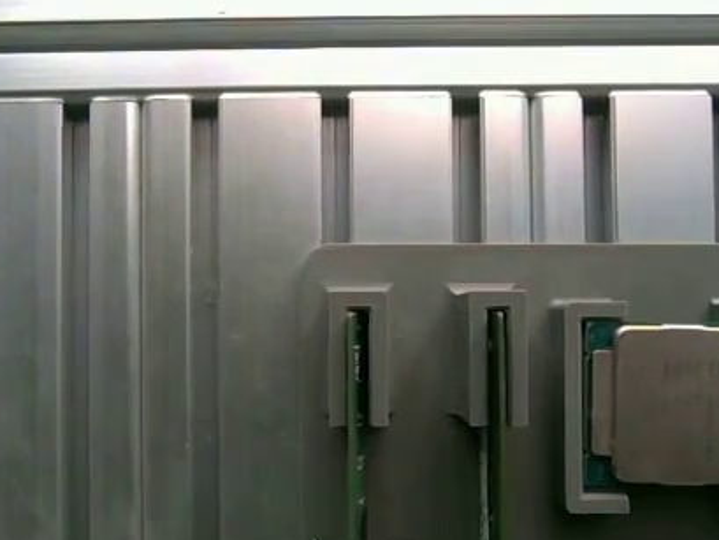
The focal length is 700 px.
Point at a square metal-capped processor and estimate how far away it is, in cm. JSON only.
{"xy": [682, 375], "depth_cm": 18.6}
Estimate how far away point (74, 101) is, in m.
0.213
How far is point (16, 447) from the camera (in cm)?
20.8
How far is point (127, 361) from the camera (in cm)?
20.9
